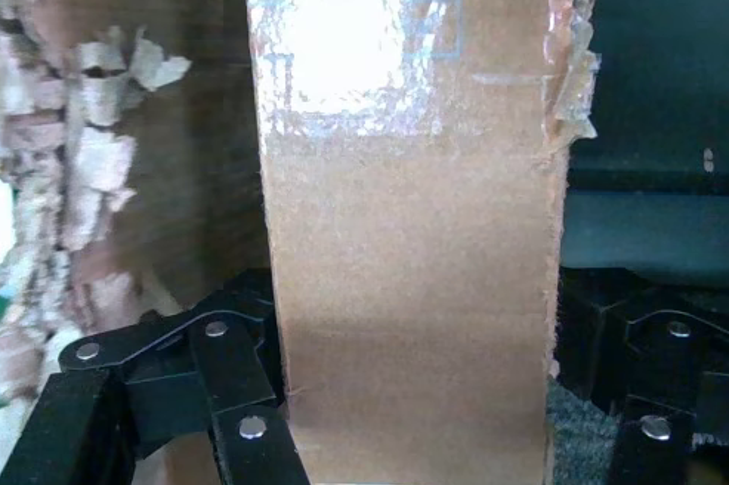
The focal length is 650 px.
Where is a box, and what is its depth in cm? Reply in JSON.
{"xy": [416, 204], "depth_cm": 11.7}
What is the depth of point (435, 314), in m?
0.122
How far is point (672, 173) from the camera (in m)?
0.293
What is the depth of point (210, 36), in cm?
16.2
